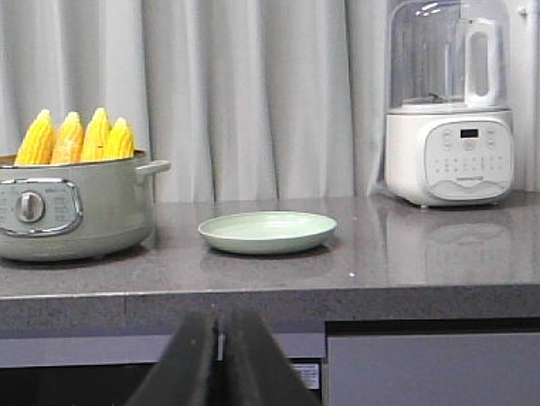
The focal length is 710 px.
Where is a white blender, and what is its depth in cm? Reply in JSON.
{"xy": [447, 117], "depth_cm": 119.0}
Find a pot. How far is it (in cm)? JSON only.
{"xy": [44, 213], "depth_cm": 89.4}
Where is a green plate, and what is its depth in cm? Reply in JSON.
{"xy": [309, 232], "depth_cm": 101.2}
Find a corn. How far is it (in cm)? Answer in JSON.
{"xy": [34, 152], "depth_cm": 104.8}
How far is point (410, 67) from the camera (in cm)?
131.4
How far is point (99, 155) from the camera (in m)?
1.047
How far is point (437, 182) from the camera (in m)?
1.191
